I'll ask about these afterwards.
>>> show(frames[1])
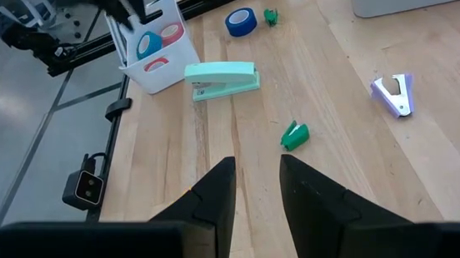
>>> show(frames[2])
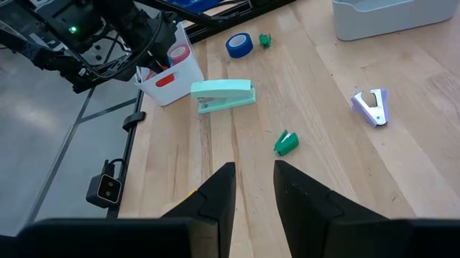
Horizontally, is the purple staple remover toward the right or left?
right
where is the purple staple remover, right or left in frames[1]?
right
